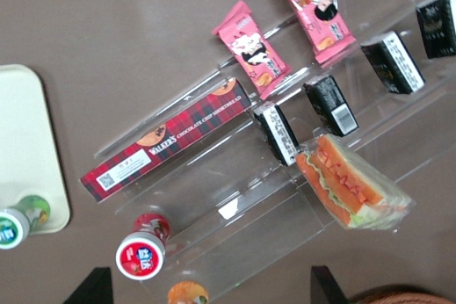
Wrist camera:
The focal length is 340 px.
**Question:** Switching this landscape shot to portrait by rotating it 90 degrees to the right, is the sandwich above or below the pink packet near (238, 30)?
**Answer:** Below

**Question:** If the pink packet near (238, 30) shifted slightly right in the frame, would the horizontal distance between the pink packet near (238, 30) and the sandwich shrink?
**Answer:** Yes

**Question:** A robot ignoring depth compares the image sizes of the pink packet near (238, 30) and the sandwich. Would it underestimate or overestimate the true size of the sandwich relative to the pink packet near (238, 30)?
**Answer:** Overestimate

